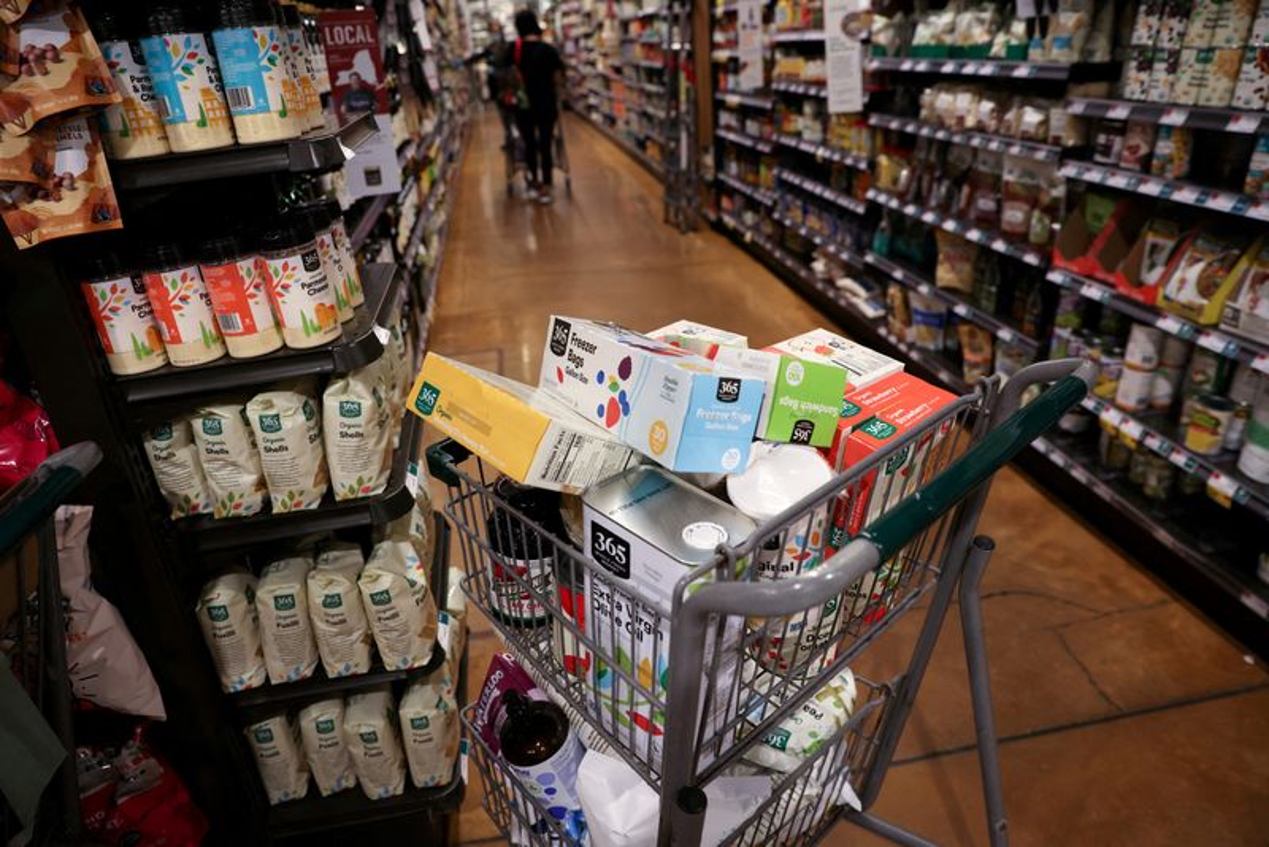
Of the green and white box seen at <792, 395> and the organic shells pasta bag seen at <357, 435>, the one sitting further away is the organic shells pasta bag.
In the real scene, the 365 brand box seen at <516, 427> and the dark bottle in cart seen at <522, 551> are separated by 0.20 meters, point to point.
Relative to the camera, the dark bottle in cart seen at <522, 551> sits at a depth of 1.08 meters.
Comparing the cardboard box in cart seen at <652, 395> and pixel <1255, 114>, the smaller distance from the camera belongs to the cardboard box in cart seen at <652, 395>.
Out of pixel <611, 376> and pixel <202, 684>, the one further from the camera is pixel <202, 684>.
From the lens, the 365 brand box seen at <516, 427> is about 0.93 meters away.
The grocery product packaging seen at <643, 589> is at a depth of 0.88 meters.
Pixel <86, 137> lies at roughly 1.07 meters from the camera.
